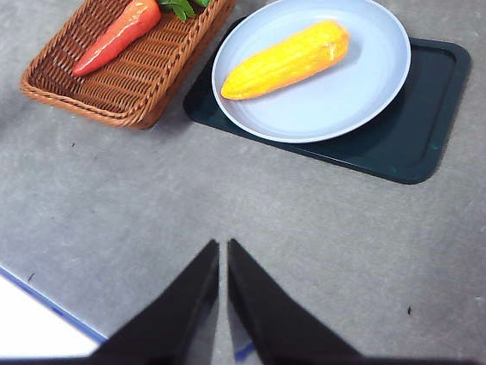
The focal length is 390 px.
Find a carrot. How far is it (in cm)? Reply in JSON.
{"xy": [116, 34], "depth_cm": 48.2}
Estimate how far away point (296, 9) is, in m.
0.443
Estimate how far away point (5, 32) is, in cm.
63.2
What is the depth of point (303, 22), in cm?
44.3
